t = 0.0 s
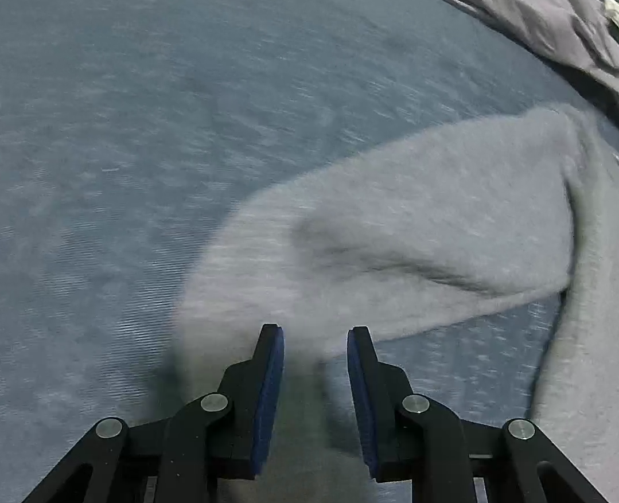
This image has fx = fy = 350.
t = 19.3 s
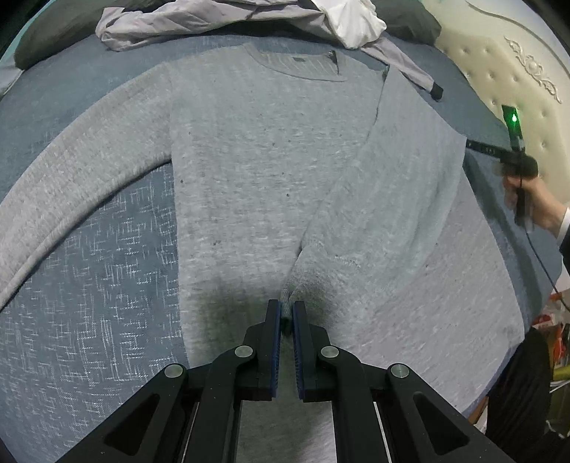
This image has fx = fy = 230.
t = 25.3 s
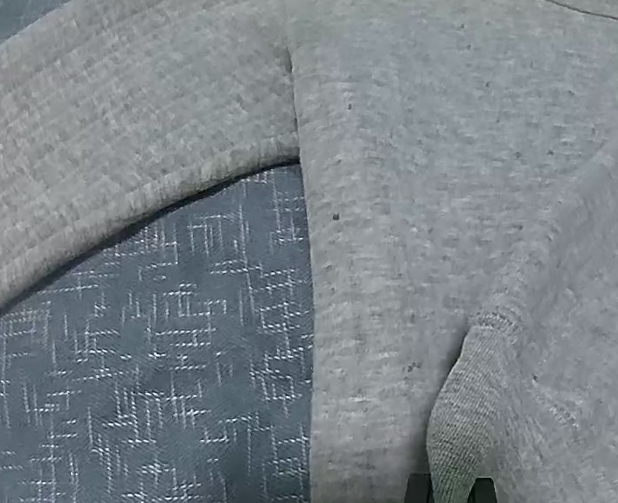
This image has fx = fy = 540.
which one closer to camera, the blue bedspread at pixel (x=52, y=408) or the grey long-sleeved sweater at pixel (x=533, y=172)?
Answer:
The blue bedspread is nearer.
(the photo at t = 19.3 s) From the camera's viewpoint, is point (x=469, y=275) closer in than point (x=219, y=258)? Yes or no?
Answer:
no
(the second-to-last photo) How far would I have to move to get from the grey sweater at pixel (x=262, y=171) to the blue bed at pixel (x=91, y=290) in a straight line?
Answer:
I get 179 mm.
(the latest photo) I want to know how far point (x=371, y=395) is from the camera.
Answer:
Looks like 158 mm.
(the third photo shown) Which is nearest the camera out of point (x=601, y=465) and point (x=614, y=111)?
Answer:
Point (x=601, y=465) is the nearer one.
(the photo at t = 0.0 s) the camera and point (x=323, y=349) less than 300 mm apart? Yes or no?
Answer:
yes
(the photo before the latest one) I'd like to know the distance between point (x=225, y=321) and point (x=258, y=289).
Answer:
I get 33 mm.
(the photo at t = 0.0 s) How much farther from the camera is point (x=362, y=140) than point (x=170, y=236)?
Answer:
59 mm, approximately.
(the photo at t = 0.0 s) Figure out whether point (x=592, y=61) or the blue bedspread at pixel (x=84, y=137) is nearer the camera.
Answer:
The blue bedspread at pixel (x=84, y=137) is the nearer one.
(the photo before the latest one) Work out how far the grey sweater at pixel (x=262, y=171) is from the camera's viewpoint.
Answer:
Close to 197 mm.
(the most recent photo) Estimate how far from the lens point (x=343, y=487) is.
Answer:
Estimated at 150 mm.
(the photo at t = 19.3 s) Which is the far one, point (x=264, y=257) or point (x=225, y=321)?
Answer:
Probably point (x=264, y=257).
